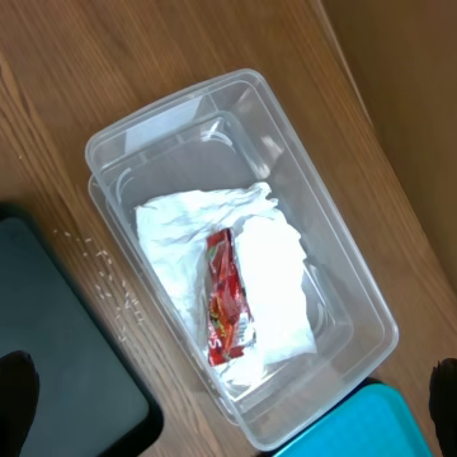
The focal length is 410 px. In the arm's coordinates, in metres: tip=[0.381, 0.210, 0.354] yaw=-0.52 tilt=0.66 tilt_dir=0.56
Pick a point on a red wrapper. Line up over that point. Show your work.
Red wrapper: pixel (230, 323)
Where the gripper would land: (116, 298)
Gap right in the picture ≈ 0.106 m
Gap up in the picture ≈ -0.022 m
Picture right, in the arm's axes = (cos(yaw), sin(yaw)) = (cos(-0.52), sin(-0.52)) = (0.868, -0.497)
Picture up, in the arm's axes = (-sin(yaw), cos(yaw)) = (0.497, 0.868)
Move = gap right × picture right + gap up × picture up = 0.106 × (0.868, -0.497) + (-0.022) × (0.497, 0.868) = (0.081, -0.072) m
Target = tip + move = (0.381, 0.210) + (0.081, -0.072) = (0.462, 0.138) m
Distance to move = √(0.081² + (-0.072)²) = 0.108 m
Lined up already (within 0.02 m)? 0.108 ≥ 0.02, so no
